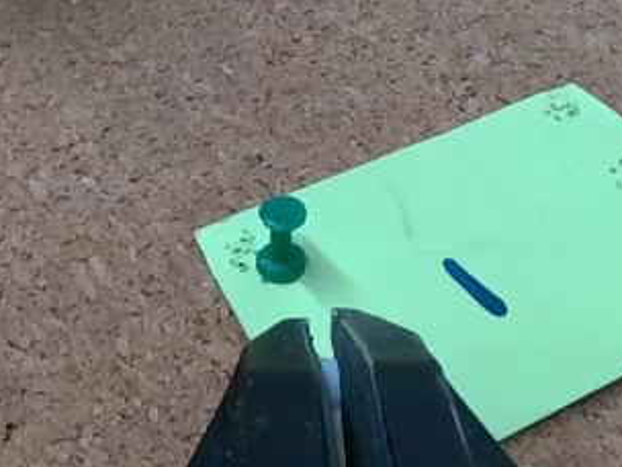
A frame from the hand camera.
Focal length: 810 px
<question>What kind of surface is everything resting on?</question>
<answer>It's a brown, speckled surface that looks like cork.</answer>
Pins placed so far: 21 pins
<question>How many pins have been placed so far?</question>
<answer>21 pins</answer>
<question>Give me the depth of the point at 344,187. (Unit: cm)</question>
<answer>about 13.6 cm</answer>
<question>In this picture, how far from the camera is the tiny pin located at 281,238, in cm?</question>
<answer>about 12.1 cm</answer>
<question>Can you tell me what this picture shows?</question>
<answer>A dark gripper is reaching toward a light green piece of paper with a green push pin in it and a short dark blue mark on it.</answer>
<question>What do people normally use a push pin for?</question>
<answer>Fastening paper to a board</answer>
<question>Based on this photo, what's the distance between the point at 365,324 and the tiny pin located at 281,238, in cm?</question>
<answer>about 3.0 cm</answer>
